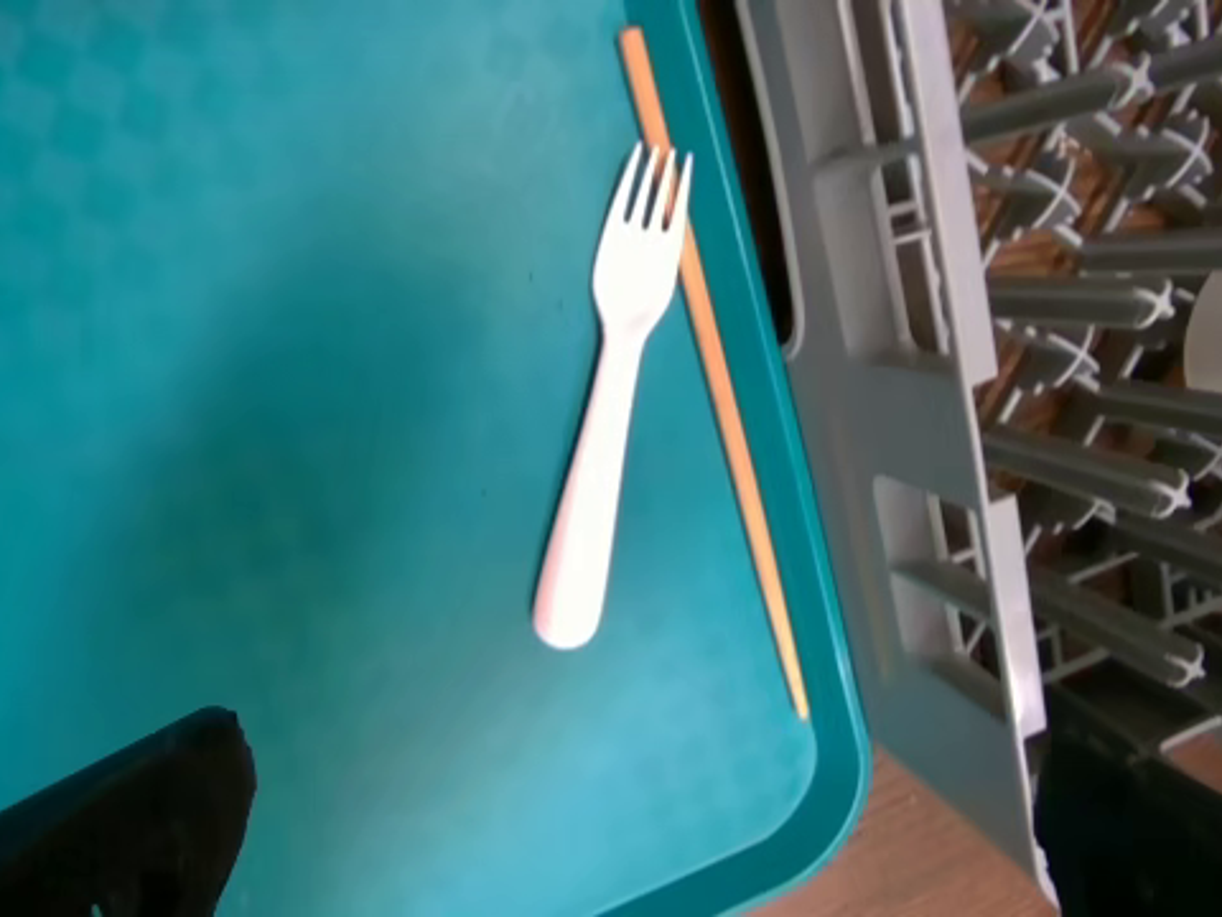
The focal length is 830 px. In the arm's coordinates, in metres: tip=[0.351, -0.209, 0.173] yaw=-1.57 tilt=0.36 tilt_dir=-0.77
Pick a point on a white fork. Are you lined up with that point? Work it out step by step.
White fork: pixel (640, 243)
Going straight down, the gripper lands at: (500, 459)
Error right in the image: about 0.043 m
Error up in the image: about 0.068 m
Image right, in the arm's axes = (cos(yaw), sin(yaw)) = (cos(-1.57), sin(-1.57)) = (0.001, -1.000)
Image up, in the arm's axes = (-sin(yaw), cos(yaw)) = (1.000, 0.001)
Move = error right * image right + error up * image up = 0.043 * (0.001, -1.000) + 0.068 * (1.000, 0.001) = (0.068, -0.043) m
Goal = tip + move = (0.351, -0.209) + (0.068, -0.043) = (0.419, -0.252) m
Distance to move = sqrt(0.068^2 + (-0.043)^2) = 0.080 m
Lined up (within 0.02 m)? 0.080 >= 0.02, so no
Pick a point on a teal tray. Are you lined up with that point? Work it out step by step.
Teal tray: pixel (217, 217)
Going straight down, the gripper lands at: (500, 459)
Error right in the image: about -0.077 m
Error up in the image: about 0.072 m
Image right, in the arm's axes = (cos(yaw), sin(yaw)) = (cos(-1.57), sin(-1.57)) = (0.001, -1.000)
Image up, in the arm's axes = (-sin(yaw), cos(yaw)) = (1.000, 0.001)
Move = error right * image right + error up * image up = -0.077 * (0.001, -1.000) + 0.072 * (1.000, 0.001) = (0.072, 0.077) m
Goal = tip + move = (0.351, -0.209) + (0.072, 0.077) = (0.423, -0.132) m
Distance to move = sqrt(0.072^2 + 0.077^2) = 0.105 m
Lined up (within 0.02 m)? 0.105 >= 0.02, so no
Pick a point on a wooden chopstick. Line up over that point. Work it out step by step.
Wooden chopstick: pixel (635, 54)
Going straight down, the gripper lands at: (500, 459)
Error right in the image: about 0.041 m
Error up in the image: about 0.122 m
Image right, in the arm's axes = (cos(yaw), sin(yaw)) = (cos(-1.57), sin(-1.57)) = (0.001, -1.000)
Image up, in the arm's axes = (-sin(yaw), cos(yaw)) = (1.000, 0.001)
Move = error right * image right + error up * image up = 0.041 * (0.001, -1.000) + 0.122 * (1.000, 0.001) = (0.122, -0.041) m
Goal = tip + move = (0.351, -0.209) + (0.122, -0.041) = (0.473, -0.250) m
Distance to move = sqrt(0.122^2 + (-0.041)^2) = 0.129 m
Lined up to begin with (within 0.02 m)? 0.129 >= 0.02, so no
